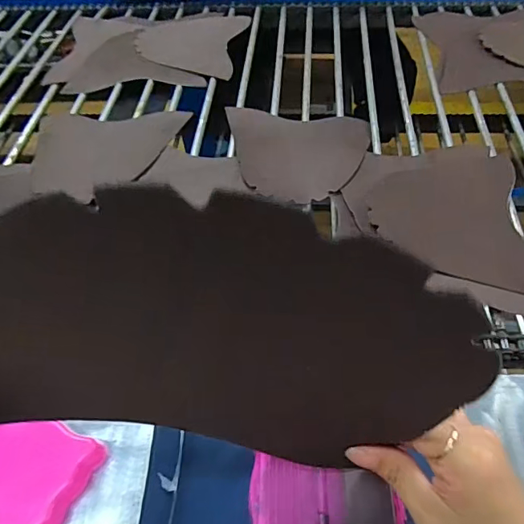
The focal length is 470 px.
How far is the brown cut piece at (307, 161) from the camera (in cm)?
71.8
